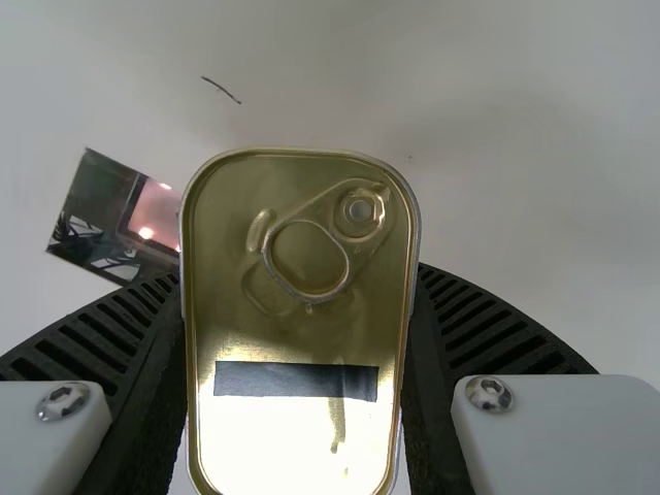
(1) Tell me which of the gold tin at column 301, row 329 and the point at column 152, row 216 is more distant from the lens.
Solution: The point at column 152, row 216.
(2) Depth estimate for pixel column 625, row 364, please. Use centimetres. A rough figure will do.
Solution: ~22 centimetres.
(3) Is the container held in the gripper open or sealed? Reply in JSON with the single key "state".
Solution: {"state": "sealed"}
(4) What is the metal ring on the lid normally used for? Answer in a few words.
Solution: Pulling the lid open
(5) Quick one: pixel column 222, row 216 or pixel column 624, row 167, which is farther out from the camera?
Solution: Pixel column 624, row 167.
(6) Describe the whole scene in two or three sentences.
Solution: A gripper with black ribbed fingers and white mounts holds a shiny gold tin with a ring pull and a dark strip across its lid. Behind it is a plain, pale surface with a small dark curved mark on it. A shiny, reflective flat piece lies to the left of the tin.
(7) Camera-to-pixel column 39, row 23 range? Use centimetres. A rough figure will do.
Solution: ~20 centimetres.
